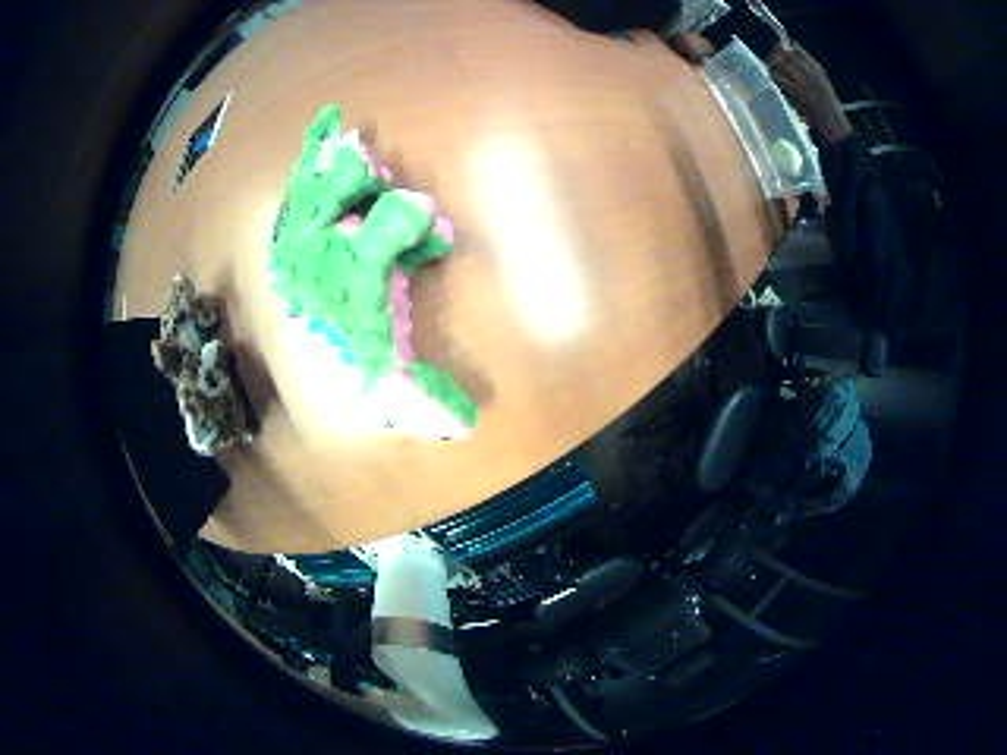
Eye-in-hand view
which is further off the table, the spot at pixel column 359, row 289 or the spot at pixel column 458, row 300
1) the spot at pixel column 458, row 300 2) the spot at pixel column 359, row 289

2) the spot at pixel column 359, row 289

